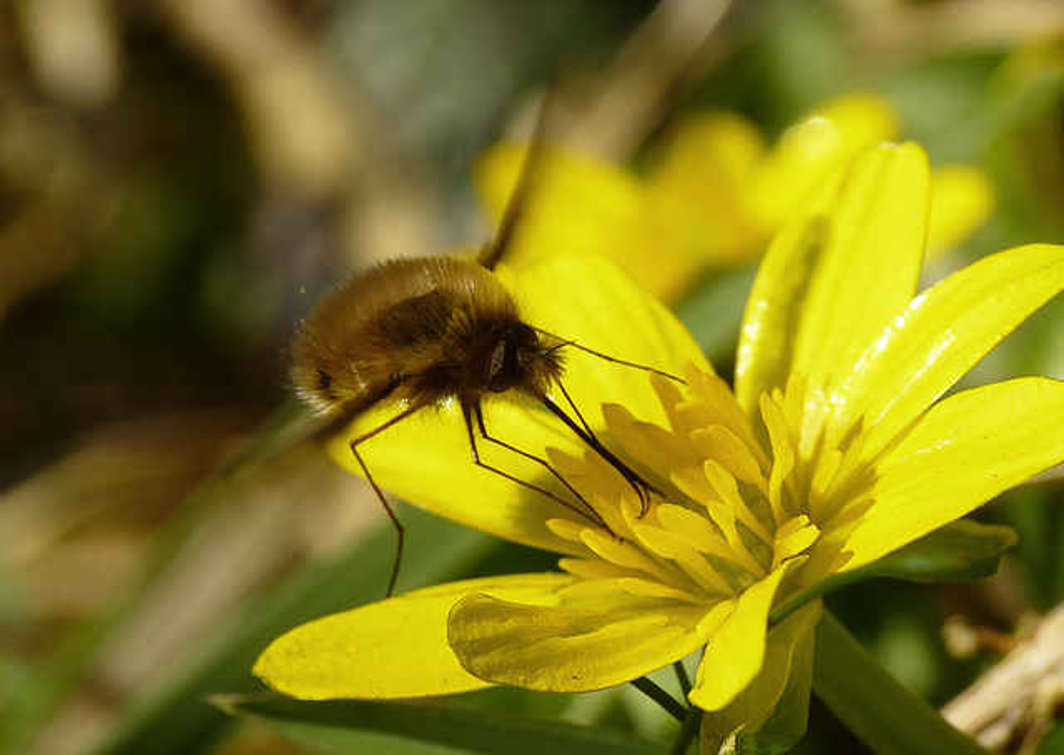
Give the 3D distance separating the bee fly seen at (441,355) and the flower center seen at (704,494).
0.4 in
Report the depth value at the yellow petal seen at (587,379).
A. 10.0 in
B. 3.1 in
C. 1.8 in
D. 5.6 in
B. 3.1 in
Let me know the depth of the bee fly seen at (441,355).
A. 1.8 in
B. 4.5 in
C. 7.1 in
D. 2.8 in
D. 2.8 in
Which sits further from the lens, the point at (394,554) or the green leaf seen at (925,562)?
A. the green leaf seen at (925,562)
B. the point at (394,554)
B. the point at (394,554)
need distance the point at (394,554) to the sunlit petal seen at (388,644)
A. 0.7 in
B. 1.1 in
B. 1.1 in
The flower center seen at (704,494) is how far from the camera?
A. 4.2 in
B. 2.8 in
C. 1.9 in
B. 2.8 in
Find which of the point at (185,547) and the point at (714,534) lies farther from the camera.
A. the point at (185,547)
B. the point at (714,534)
A. the point at (185,547)
